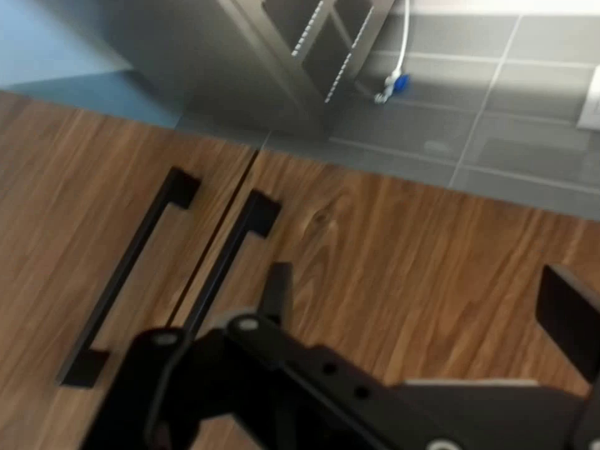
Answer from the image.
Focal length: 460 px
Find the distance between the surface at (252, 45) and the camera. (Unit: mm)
610 millimeters
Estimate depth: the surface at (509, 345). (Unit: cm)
27.3 centimeters
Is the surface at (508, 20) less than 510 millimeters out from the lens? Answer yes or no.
no
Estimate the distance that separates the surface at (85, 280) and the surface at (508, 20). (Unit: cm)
77.9 centimeters
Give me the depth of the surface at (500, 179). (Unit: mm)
681 millimeters
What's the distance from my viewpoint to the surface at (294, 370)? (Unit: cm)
9.1 centimeters
